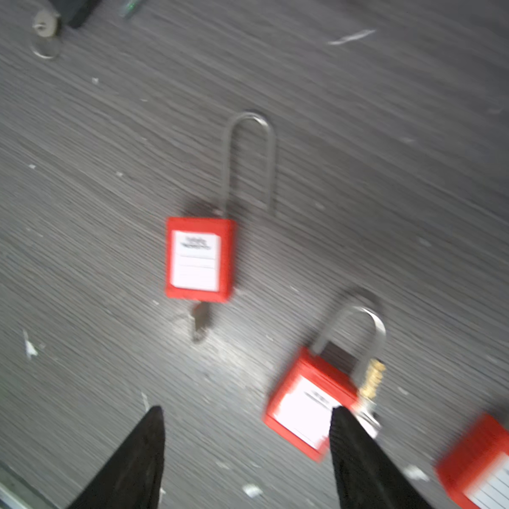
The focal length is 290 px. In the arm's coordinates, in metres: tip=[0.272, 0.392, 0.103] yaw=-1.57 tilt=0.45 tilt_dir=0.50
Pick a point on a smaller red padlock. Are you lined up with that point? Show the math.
Smaller red padlock: pixel (198, 237)
Spot straight below the gripper: (279, 330)
Offset right in the image ≈ -0.045 m
Offset up in the image ≈ 0.055 m
Image right, in the arm's axes = (cos(yaw), sin(yaw)) = (cos(-1.57), sin(-1.57)) = (0.001, -1.000)
Image up, in the arm's axes = (-sin(yaw), cos(yaw)) = (1.000, 0.001)
Move = offset right · image right + offset up · image up = -0.045 · (0.001, -1.000) + 0.055 · (1.000, 0.001) = (0.055, 0.045) m
Goal = tip + move = (0.272, 0.392) + (0.055, 0.045) = (0.327, 0.437) m
Distance to move = √(0.055² + 0.045²) = 0.071 m
Lined up (within 0.02 m)? 0.071 ≥ 0.02, so no
